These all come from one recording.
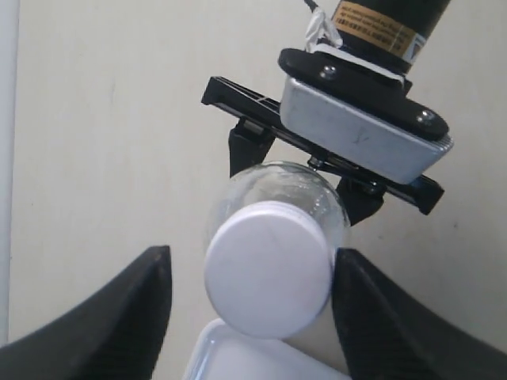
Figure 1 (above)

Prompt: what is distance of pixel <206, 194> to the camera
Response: The distance between the lens and pixel <206, 194> is 379 mm.

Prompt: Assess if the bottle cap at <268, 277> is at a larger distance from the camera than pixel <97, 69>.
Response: No.

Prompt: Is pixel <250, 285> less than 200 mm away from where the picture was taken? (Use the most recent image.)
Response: Yes.

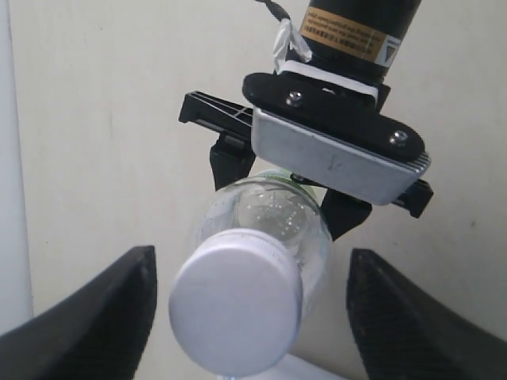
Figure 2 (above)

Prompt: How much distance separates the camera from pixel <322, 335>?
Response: The camera's distance to pixel <322, 335> comes out to 323 mm.

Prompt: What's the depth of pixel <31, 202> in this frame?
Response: Pixel <31, 202> is at a depth of 465 mm.

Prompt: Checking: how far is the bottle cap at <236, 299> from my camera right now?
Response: By my estimate, the bottle cap at <236, 299> is 111 mm from the camera.

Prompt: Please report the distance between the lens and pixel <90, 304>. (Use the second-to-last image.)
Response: The camera sees pixel <90, 304> at a depth of 82 mm.

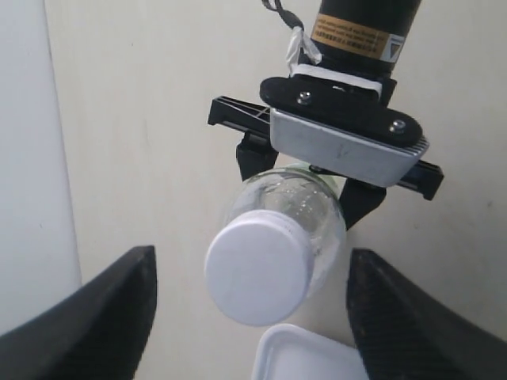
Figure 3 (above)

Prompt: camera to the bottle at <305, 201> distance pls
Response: The bottle at <305, 201> sits 184 mm from the camera.

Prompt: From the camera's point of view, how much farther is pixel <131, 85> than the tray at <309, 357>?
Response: Relative to the camera, pixel <131, 85> is deeper than the tray at <309, 357> by 127 mm.

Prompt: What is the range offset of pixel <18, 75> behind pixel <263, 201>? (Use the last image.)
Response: The additional distance from the camera to pixel <18, 75>, beyond pixel <263, 201>, is 304 mm.

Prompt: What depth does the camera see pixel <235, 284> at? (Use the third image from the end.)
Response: Looking through the camera, pixel <235, 284> is about 118 mm away.

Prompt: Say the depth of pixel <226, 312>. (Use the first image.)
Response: From where the picture was taken, pixel <226, 312> is about 118 mm away.

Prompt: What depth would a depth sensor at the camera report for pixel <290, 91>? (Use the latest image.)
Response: The camera sees pixel <290, 91> at a depth of 192 mm.

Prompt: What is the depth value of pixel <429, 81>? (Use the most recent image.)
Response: The z-distance from the camera to pixel <429, 81> is 330 mm.

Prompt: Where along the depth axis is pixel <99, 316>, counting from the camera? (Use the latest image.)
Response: The picture puts pixel <99, 316> at a depth of 80 mm.

